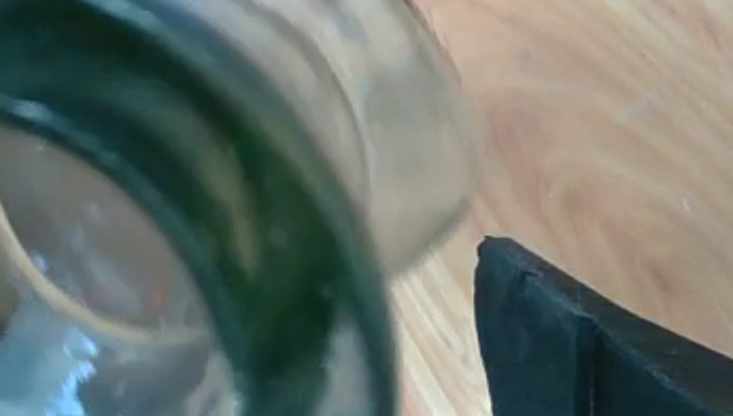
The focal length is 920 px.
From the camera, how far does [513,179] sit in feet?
1.493

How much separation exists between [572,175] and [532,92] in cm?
5.0

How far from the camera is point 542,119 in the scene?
1.507 feet

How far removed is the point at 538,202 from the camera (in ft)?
1.462

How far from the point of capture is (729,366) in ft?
0.323

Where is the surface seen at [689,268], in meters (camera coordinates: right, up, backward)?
(0.134, -0.025, -0.406)

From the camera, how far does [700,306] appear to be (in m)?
0.400

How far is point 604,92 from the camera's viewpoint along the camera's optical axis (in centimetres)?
45.0

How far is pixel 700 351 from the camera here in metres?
0.101

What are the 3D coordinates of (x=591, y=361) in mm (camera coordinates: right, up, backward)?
(24, -16, -104)

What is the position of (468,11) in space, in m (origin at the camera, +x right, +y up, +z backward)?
(0.054, 0.107, -0.500)

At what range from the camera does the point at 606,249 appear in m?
0.424

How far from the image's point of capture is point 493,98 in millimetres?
475
